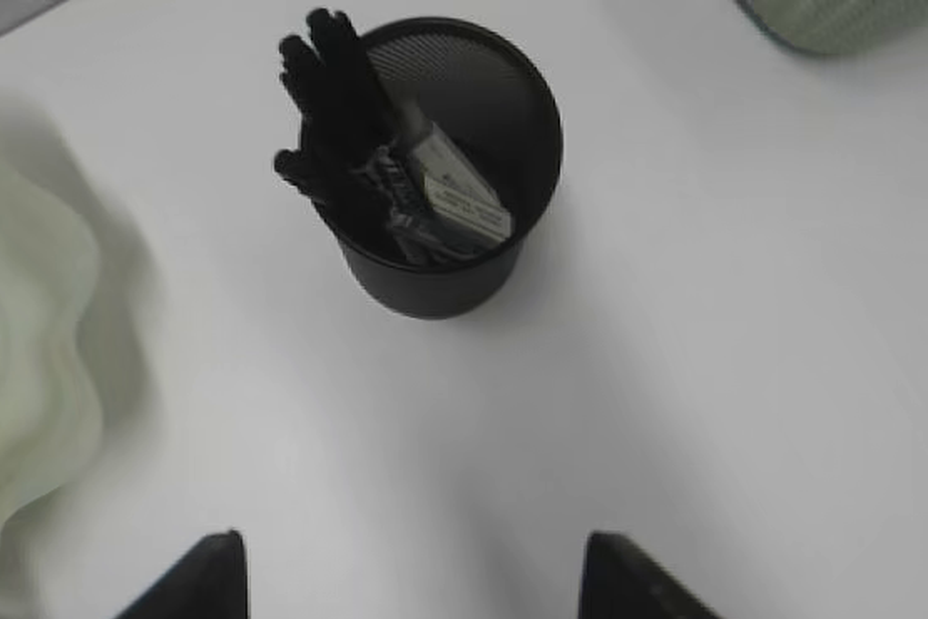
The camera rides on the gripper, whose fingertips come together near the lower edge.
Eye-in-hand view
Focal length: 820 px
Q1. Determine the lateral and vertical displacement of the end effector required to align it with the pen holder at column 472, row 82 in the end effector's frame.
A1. Right 2.1 centimeters, then up 6.8 centimeters.

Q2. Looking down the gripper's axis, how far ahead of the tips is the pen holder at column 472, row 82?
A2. 17.9 centimeters.

